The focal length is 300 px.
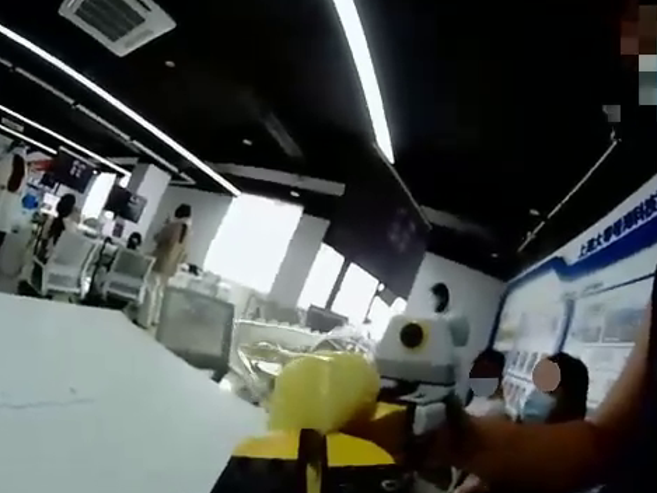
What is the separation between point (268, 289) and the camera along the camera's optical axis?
15.839 ft

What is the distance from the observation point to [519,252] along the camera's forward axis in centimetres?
312.1

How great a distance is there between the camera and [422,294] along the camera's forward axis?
3916mm

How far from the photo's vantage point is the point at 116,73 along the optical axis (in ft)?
8.05

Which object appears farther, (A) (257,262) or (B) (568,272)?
(A) (257,262)

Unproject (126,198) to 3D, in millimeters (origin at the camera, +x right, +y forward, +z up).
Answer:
(-2332, 2867, 652)

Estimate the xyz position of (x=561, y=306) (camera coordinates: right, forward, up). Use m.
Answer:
(1.841, 1.770, -0.384)

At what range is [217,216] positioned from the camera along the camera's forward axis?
217.59 inches

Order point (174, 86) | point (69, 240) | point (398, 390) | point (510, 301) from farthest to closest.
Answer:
point (510, 301) → point (174, 86) → point (69, 240) → point (398, 390)

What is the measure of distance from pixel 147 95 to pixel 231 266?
3.29 metres

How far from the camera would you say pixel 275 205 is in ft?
17.39

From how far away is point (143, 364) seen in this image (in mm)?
673

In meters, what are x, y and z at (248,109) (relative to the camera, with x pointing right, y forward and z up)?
(-0.881, 3.064, 1.592)

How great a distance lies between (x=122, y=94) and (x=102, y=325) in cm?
379.5

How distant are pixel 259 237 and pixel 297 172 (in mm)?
1519

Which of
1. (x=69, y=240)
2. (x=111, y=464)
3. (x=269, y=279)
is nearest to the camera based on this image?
(x=111, y=464)

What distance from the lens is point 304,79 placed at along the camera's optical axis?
7.785ft

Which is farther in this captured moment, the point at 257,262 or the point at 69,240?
the point at 257,262

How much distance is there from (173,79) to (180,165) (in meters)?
2.92

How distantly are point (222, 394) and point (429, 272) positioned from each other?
3693mm

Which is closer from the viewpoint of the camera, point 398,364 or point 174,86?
point 398,364

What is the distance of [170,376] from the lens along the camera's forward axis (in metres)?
0.69

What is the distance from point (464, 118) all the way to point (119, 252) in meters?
3.25
